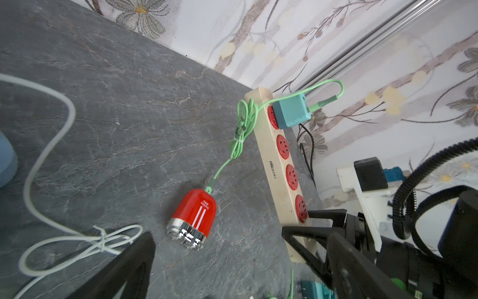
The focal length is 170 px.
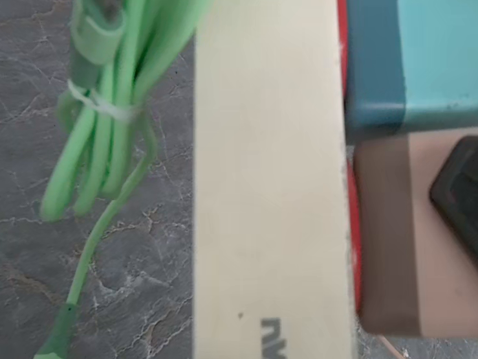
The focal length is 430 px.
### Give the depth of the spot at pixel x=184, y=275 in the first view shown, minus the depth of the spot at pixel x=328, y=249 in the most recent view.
0.147 m.

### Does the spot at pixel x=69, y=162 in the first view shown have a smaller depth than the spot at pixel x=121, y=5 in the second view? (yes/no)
No.

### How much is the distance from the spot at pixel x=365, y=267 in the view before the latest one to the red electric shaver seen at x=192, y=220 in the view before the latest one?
0.185 m.

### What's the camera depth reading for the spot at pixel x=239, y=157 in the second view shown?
0.070 m.

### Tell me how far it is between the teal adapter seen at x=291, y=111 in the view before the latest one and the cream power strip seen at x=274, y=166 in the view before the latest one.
0.077 m.

